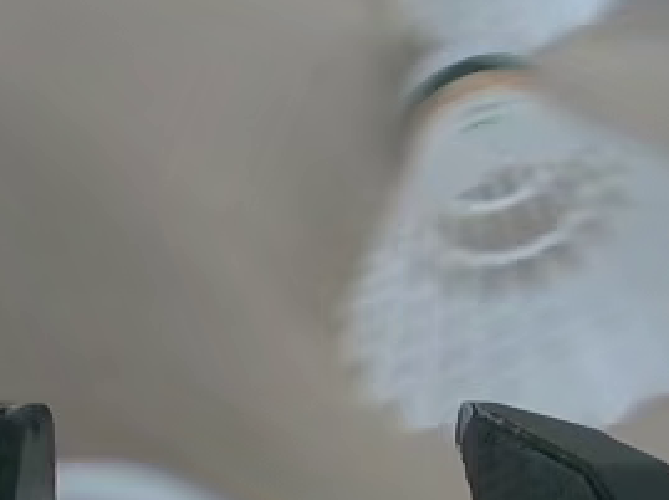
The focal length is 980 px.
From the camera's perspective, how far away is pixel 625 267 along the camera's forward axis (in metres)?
0.178

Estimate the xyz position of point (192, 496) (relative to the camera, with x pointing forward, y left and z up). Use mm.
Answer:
(148, 22, -38)

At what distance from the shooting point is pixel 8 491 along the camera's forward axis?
0.237 feet

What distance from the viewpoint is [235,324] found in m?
0.172

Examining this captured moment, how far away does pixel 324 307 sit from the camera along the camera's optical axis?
0.594 ft

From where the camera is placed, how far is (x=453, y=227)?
0.178m

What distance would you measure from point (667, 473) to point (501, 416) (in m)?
0.021

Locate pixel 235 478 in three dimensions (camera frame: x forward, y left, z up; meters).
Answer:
(0.152, 0.016, -0.036)

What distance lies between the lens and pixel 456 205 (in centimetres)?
17.8

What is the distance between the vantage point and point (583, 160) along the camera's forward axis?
182 mm

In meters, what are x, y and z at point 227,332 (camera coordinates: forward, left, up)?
(0.170, 0.019, -0.014)

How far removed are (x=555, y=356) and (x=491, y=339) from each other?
1.1cm

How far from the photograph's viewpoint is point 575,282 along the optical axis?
6.93 inches

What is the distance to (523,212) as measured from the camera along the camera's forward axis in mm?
178
